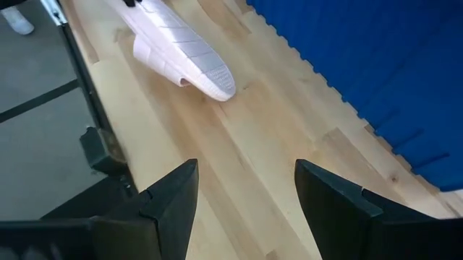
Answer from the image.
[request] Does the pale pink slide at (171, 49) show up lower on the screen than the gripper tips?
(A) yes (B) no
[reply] B
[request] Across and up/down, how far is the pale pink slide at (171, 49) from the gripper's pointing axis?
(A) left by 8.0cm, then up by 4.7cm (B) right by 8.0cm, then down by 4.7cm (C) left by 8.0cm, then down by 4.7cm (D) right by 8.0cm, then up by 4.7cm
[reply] A
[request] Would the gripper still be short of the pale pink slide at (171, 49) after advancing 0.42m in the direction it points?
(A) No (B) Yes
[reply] A
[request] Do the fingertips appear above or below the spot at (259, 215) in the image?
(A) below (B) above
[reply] B
